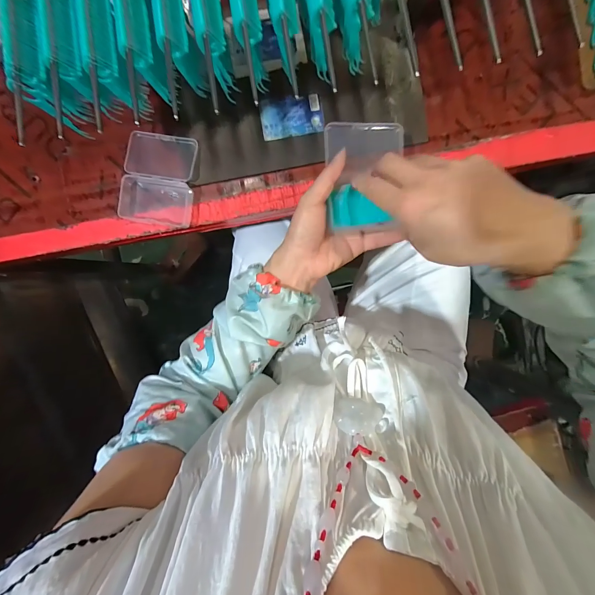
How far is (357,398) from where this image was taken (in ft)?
0.83

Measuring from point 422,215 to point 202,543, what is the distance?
0.809ft

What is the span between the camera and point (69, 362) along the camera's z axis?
716 millimetres

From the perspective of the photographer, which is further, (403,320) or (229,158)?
(403,320)

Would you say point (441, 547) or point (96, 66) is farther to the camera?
point (96, 66)

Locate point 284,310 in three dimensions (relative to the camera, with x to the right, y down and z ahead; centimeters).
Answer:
(-1.3, 1.2, 29.7)

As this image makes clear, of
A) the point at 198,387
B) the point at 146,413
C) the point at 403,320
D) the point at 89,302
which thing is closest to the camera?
the point at 146,413

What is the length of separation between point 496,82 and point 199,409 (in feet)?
1.65

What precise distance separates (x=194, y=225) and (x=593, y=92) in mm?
508

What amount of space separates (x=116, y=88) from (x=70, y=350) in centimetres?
71.8

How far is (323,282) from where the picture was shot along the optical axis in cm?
53.1

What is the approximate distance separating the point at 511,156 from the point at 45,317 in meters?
0.95

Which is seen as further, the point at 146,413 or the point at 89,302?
the point at 89,302

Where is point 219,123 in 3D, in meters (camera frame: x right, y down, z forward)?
(-0.095, -0.211, 0.357)

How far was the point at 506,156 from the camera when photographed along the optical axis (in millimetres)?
365

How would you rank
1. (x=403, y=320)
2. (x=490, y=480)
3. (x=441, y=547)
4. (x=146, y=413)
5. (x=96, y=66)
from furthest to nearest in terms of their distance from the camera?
(x=403, y=320) → (x=146, y=413) → (x=96, y=66) → (x=490, y=480) → (x=441, y=547)

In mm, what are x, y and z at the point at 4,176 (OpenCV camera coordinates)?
(-369, -152, 365)

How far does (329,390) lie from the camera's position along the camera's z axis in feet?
0.81

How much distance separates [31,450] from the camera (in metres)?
0.55

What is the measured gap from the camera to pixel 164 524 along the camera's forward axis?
0.535 ft

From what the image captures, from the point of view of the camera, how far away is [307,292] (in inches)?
13.17

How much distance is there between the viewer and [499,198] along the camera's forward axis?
198 mm

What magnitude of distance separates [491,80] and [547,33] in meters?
0.09
